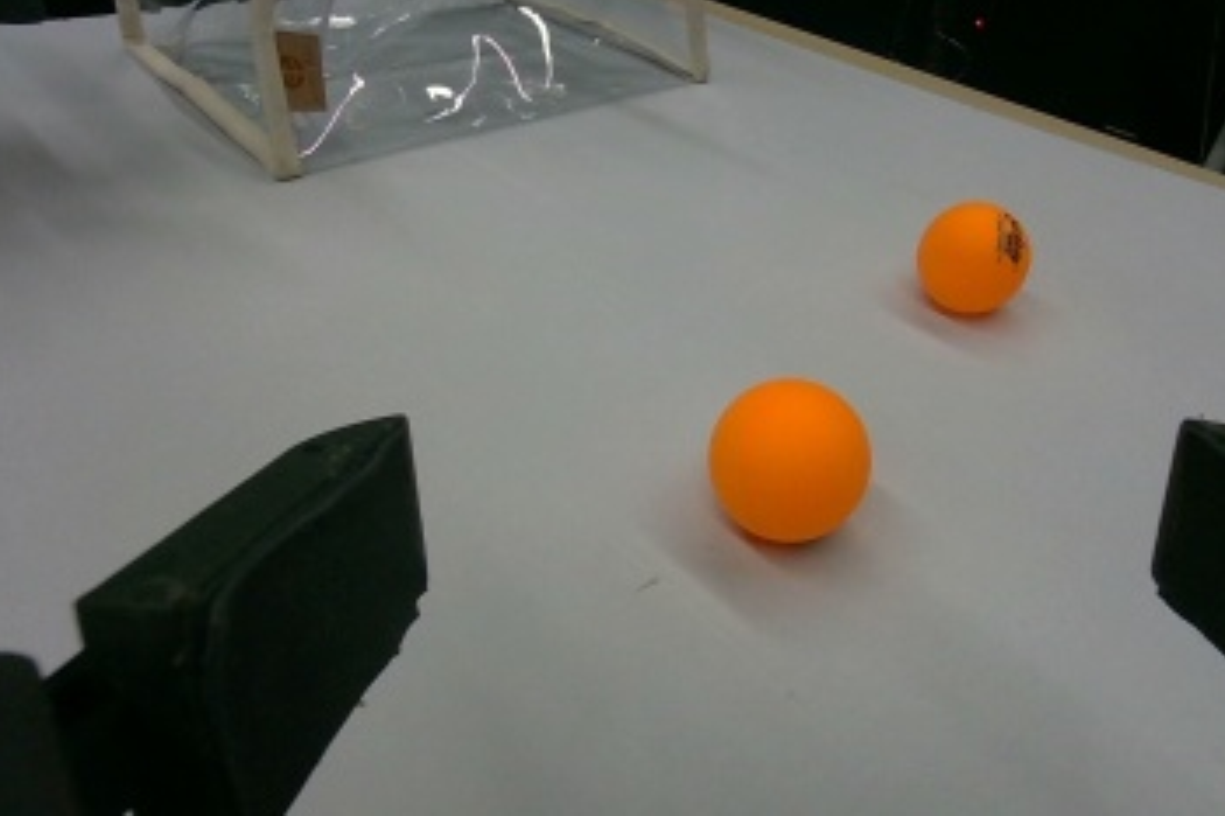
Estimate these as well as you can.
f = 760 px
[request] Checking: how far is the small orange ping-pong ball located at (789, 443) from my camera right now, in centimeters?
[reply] Approximately 17 cm
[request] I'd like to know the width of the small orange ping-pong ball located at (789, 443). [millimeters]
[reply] Approximately 38 mm
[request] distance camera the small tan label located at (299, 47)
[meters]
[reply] Approximately 0.32 m
